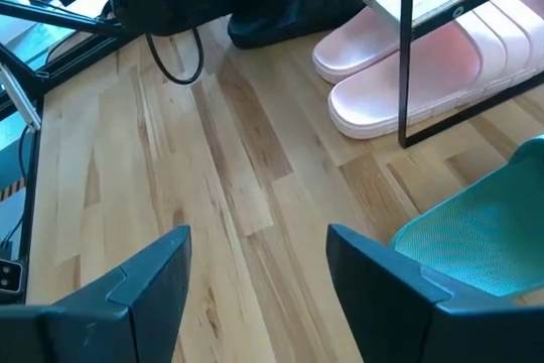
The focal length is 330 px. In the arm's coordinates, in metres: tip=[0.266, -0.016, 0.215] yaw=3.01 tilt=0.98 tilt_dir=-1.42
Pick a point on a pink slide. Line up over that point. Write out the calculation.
Pink slide: pixel (484, 51)
Where the gripper would land: (345, 330)
Error right in the picture ≈ 0.168 m
Error up in the picture ≈ 0.215 m
Picture right, in the arm's axes = (cos(yaw), sin(yaw)) = (cos(3.01), sin(3.01)) = (-0.991, 0.131)
Picture up, in the arm's axes = (-sin(yaw), cos(yaw)) = (-0.131, -0.991)
Move = error right × picture right + error up × picture up = 0.168 × (-0.991, 0.131) + 0.215 × (-0.131, -0.991) = (-0.195, -0.191) m
New position = tip + move = (0.266, -0.016) + (-0.195, -0.191) = (0.071, -0.207) m
Distance to move = √((-0.195)² + (-0.191)²) = 0.273 m
Lined up before the move (within 0.02 m)? 0.273 ≥ 0.02, so no
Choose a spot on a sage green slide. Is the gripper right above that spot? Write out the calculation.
Sage green slide: pixel (478, 238)
Where the gripper would land: (345, 330)
Error right in the picture ≈ 0.116 m
Error up in the picture ≈ 0.059 m
Picture right, in the arm's axes = (cos(yaw), sin(yaw)) = (cos(3.01), sin(3.01)) = (-0.991, 0.131)
Picture up, in the arm's axes = (-sin(yaw), cos(yaw)) = (-0.131, -0.991)
Move = error right × picture right + error up × picture up = 0.116 × (-0.991, 0.131) + 0.059 × (-0.131, -0.991) = (-0.123, -0.043) m
New position = tip + move = (0.266, -0.016) + (-0.123, -0.043) = (0.143, -0.059) m
Distance to move = √((-0.123)² + (-0.043)²) = 0.130 m
Lined up (within 0.02 m)? 0.130 ≥ 0.02, so no
